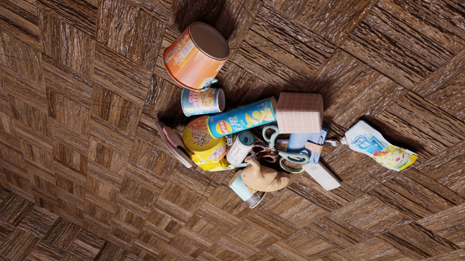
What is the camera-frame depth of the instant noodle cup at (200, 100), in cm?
99.4
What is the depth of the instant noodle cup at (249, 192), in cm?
124.9
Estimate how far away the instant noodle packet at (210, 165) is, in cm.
124.7
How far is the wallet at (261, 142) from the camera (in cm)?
109.9
